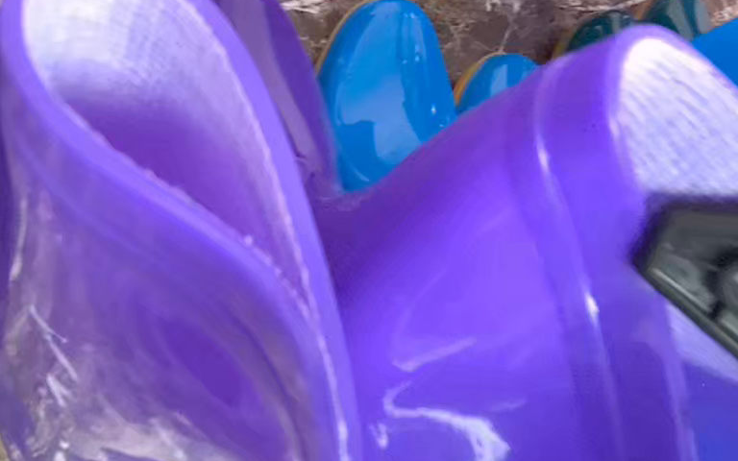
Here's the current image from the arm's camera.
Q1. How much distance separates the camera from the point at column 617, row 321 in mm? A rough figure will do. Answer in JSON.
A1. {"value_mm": 124}

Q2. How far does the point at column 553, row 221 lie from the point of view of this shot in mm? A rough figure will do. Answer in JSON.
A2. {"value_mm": 119}

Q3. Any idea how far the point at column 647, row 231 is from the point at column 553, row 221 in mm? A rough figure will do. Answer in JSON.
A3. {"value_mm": 17}

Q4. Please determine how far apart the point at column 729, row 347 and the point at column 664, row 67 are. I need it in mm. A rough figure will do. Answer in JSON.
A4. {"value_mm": 52}

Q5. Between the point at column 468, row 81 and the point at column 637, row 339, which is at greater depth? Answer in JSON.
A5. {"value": "point at column 468, row 81"}

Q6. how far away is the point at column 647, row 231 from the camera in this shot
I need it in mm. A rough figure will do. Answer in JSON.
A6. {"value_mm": 119}

